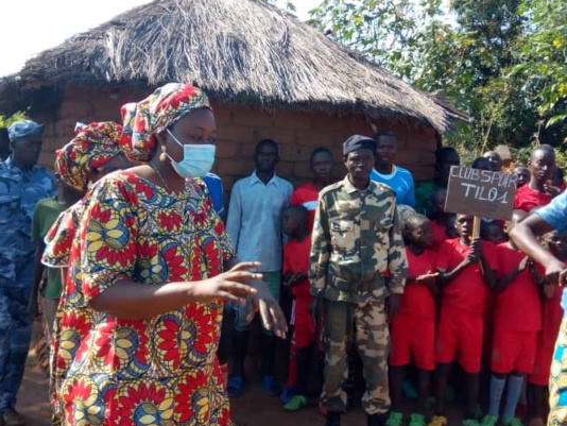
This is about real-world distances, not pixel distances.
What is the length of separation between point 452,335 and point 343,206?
1379 mm

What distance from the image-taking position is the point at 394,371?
16.0ft

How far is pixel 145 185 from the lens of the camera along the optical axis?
202cm

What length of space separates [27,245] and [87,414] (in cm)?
262

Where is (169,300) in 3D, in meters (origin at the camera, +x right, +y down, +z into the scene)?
(-0.32, 0.24, 1.81)

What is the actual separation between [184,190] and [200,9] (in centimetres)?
463

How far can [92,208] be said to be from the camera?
76.0 inches

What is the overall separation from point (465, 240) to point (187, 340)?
3161mm

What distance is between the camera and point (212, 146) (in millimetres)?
2144

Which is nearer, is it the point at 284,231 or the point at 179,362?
the point at 179,362

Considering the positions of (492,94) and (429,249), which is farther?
(492,94)

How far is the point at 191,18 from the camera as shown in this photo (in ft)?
20.0

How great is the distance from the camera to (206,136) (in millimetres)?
2107

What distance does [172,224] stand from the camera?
2.04m

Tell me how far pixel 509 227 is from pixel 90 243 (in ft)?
12.6

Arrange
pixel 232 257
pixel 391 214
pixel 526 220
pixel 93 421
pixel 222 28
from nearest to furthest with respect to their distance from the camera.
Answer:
pixel 93 421 < pixel 232 257 < pixel 526 220 < pixel 391 214 < pixel 222 28

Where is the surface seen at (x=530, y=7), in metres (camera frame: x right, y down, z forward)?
(4.30, -3.57, 11.28)

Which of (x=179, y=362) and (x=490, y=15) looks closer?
(x=179, y=362)

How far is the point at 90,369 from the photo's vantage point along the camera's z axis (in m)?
1.99

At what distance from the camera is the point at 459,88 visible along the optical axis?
43.3ft

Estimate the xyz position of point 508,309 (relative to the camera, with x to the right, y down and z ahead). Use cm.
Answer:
(163, 70, 473)

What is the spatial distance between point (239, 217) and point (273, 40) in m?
1.93

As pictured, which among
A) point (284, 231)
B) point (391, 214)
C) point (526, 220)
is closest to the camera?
point (526, 220)
